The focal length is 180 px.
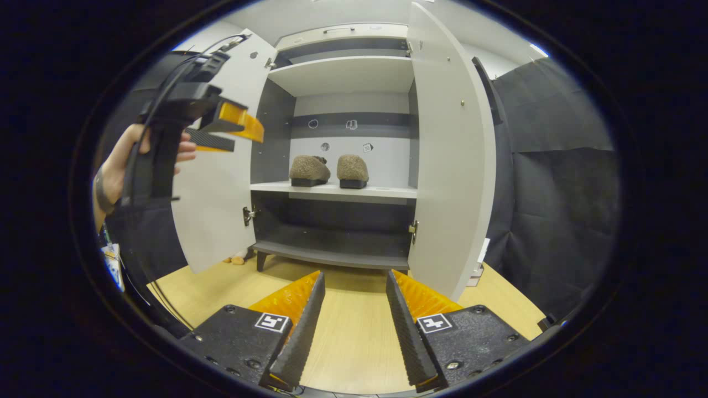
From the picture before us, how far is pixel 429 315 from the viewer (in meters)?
0.074

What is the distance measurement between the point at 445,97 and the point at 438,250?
10.18 inches

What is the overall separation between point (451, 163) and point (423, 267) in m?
0.211

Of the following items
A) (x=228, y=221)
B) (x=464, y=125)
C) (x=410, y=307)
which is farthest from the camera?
(x=228, y=221)

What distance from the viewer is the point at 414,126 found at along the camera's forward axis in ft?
1.637

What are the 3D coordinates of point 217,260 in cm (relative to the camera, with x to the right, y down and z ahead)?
(-34.4, 16.2, 31.8)

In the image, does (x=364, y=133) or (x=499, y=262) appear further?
(x=499, y=262)

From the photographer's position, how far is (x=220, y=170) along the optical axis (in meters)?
0.329

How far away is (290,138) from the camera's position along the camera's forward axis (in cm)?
66.3

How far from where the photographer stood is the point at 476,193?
143 millimetres

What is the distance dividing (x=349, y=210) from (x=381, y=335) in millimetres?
511

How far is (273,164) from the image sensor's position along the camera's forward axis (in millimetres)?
574

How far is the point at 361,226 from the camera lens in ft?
2.281

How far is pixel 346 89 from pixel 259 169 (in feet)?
1.582

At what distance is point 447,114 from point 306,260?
47.8cm

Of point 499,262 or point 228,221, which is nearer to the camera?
point 228,221

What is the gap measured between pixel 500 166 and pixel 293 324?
1.156m

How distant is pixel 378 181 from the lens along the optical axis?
0.658 meters

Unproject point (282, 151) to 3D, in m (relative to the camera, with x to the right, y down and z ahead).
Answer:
(-0.283, -0.230, 0.622)

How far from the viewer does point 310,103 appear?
631 mm

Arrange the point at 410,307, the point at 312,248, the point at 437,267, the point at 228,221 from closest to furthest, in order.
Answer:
the point at 410,307, the point at 437,267, the point at 228,221, the point at 312,248

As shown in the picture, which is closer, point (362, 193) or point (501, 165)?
point (362, 193)

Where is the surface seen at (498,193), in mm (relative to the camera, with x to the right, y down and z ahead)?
(838, -67, 781)
